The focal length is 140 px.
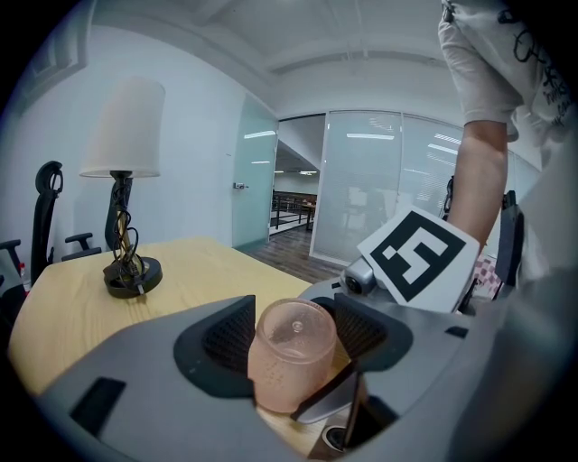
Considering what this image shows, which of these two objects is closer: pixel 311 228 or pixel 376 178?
pixel 376 178

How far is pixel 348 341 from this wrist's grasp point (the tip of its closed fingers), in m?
0.052

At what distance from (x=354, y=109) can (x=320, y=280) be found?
2473mm

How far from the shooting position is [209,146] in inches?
49.46

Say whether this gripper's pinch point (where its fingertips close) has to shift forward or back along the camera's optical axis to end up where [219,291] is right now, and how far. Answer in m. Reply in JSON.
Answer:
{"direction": "forward", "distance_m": 0.120}

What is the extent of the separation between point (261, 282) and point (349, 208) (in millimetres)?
1848

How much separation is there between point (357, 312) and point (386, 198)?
200.7 cm

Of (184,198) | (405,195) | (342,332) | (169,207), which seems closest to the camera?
(342,332)

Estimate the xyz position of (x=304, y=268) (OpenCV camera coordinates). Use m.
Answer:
(0.175, 0.523, 1.862)

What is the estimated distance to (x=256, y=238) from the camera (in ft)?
7.646

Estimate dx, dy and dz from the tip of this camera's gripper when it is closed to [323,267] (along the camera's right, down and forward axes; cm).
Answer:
(45.2, 48.0, 181.7)

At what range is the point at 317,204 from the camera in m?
2.056

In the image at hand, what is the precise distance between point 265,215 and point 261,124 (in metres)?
1.539

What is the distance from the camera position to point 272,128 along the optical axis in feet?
6.679

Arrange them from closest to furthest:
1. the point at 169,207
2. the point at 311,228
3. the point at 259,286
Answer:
the point at 259,286 → the point at 169,207 → the point at 311,228

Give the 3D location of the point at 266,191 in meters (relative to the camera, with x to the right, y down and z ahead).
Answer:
(-0.445, -0.693, 2.319)

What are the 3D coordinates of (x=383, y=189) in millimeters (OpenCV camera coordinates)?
(1217, -552, 1588)

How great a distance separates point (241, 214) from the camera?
193.8cm

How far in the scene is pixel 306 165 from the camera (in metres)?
3.506

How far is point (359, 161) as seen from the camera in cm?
166.2

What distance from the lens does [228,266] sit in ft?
1.065

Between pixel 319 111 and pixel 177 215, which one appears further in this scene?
pixel 319 111

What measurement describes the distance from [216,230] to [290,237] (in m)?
1.807

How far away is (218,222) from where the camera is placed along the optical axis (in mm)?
1613

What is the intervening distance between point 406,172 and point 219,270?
218.3cm

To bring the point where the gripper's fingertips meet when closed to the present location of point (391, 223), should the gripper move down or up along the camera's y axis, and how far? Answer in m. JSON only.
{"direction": "up", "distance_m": 0.060}
